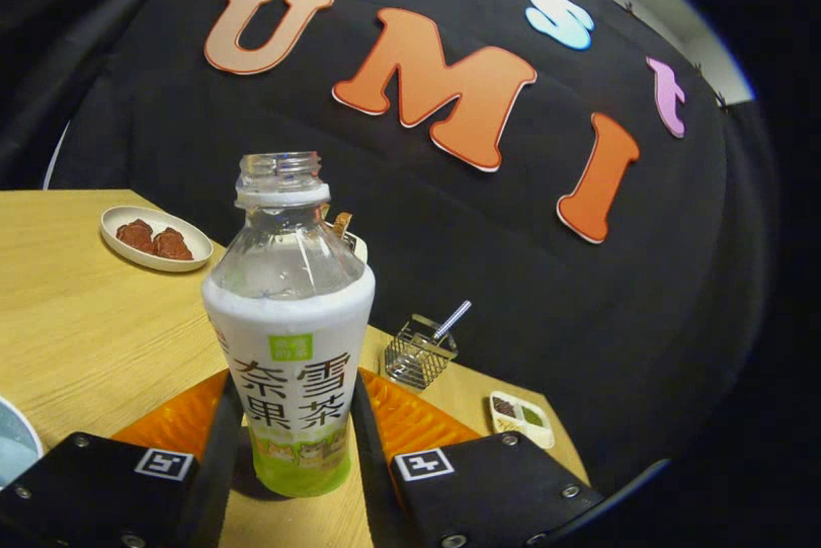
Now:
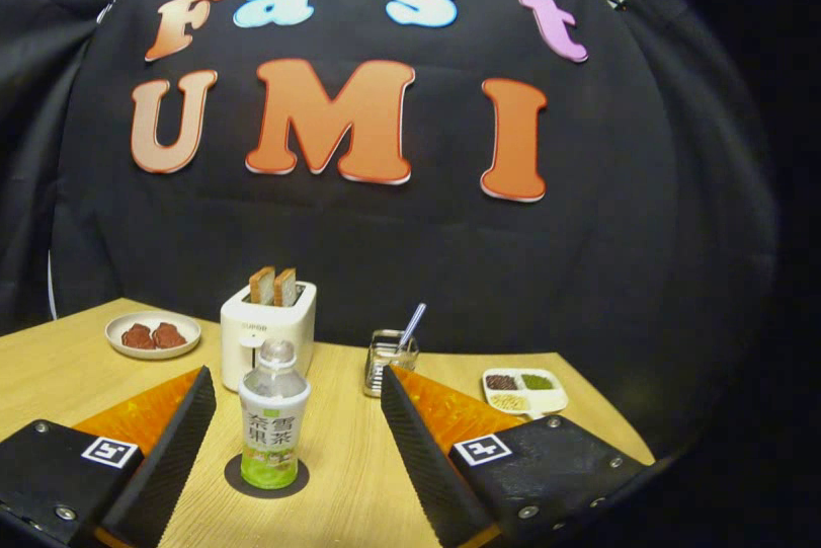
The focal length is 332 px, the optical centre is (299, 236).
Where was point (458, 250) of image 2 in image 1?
[509, 259]
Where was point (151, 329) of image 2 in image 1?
[154, 231]
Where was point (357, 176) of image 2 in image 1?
[446, 147]
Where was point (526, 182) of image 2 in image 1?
[594, 222]
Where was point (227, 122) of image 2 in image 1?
[326, 46]
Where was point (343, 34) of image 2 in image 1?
[477, 15]
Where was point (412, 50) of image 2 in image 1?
[539, 56]
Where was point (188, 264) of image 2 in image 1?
[216, 179]
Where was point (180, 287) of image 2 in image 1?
[201, 196]
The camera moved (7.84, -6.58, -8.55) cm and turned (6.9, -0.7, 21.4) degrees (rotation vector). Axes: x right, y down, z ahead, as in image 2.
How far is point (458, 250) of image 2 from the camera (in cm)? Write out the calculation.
In image 1: (509, 259)
Lens distortion: too large to triangulate
Depth by eye ≈ 58.9 cm
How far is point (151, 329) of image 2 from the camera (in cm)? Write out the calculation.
In image 1: (154, 231)
Lens distortion: too large to triangulate
Depth by eye ≈ 61.4 cm
